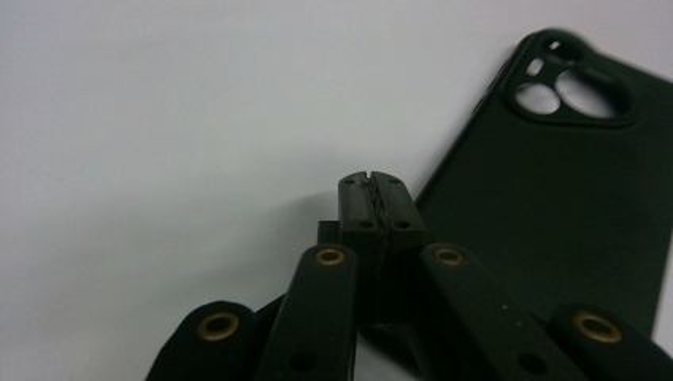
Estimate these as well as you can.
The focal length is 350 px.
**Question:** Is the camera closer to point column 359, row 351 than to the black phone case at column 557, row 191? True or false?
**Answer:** True

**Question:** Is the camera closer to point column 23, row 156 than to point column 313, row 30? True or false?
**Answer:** True

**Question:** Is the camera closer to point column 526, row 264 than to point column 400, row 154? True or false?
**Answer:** True

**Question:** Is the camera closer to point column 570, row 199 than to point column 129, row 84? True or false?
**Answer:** True

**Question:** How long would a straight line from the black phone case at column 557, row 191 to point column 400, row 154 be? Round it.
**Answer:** 0.06 m

